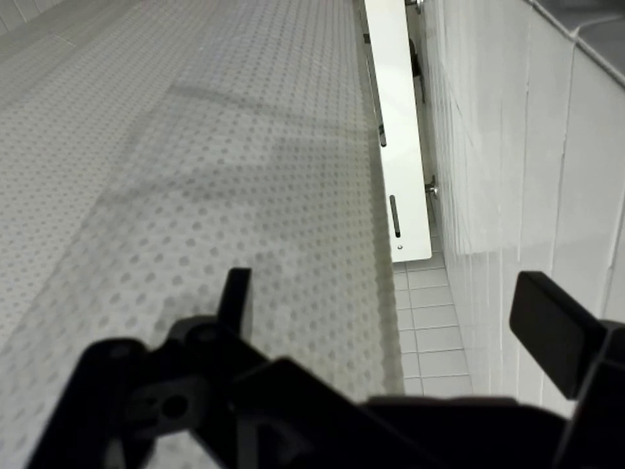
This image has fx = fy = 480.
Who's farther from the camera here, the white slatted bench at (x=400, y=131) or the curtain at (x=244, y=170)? white slatted bench
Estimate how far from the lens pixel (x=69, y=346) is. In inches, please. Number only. 6.0
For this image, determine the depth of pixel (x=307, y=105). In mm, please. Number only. 310
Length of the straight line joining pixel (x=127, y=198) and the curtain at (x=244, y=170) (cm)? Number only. 5.6
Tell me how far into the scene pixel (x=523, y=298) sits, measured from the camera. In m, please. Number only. 0.156
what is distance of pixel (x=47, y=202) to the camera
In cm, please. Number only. 36.3
